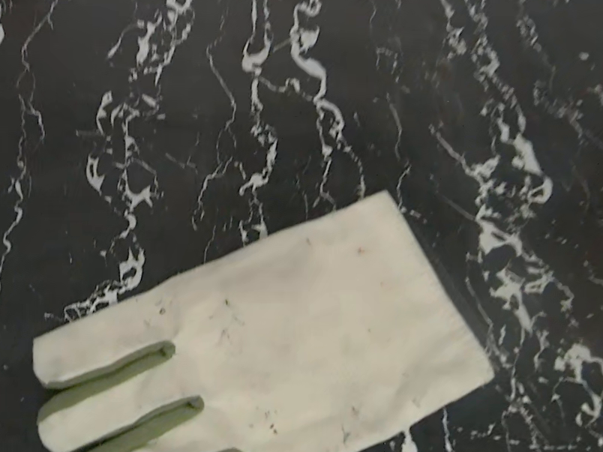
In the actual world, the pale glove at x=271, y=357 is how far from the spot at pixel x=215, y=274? 6.0 cm.
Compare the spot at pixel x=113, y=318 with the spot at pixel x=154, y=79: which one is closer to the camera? The spot at pixel x=113, y=318.
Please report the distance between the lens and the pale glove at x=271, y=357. 30.2 cm.
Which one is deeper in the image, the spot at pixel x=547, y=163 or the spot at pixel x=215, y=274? The spot at pixel x=547, y=163.
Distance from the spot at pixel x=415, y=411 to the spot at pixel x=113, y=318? 18.8 cm.
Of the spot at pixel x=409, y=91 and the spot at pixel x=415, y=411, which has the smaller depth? The spot at pixel x=415, y=411.
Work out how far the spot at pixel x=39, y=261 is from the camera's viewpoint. 30.6 cm.
